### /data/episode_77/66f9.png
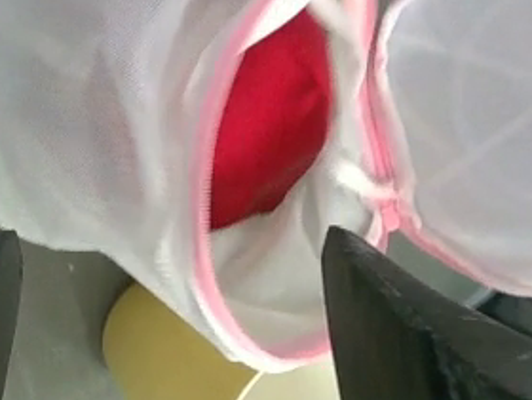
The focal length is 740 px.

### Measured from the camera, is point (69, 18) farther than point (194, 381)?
No.

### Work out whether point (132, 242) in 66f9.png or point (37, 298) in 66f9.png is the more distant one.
Point (37, 298) in 66f9.png.

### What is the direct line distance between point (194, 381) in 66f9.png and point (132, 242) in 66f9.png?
About 3.7 inches.

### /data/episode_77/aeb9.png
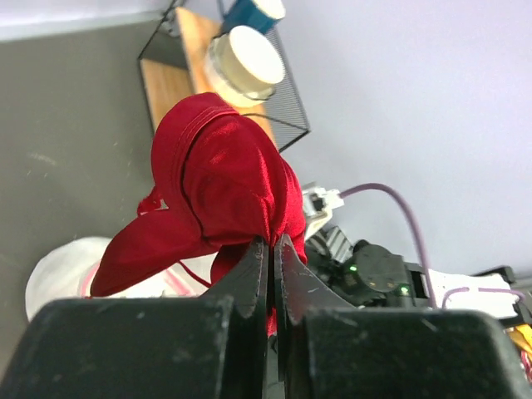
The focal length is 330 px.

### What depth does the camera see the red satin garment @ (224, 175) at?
About 5.1 inches.

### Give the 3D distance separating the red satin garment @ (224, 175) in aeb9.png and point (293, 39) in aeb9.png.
About 27.5 inches.

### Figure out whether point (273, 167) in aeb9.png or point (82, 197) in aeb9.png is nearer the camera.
Point (273, 167) in aeb9.png.

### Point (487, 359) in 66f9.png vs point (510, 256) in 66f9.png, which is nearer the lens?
Point (487, 359) in 66f9.png.

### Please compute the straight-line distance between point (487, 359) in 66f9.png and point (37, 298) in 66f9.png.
About 10.9 inches.

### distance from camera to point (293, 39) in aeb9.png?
About 28.7 inches.

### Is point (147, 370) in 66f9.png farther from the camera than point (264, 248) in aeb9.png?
Yes.

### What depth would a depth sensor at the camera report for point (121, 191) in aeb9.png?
About 22.3 inches.

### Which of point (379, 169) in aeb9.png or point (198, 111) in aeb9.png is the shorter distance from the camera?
Point (198, 111) in aeb9.png.

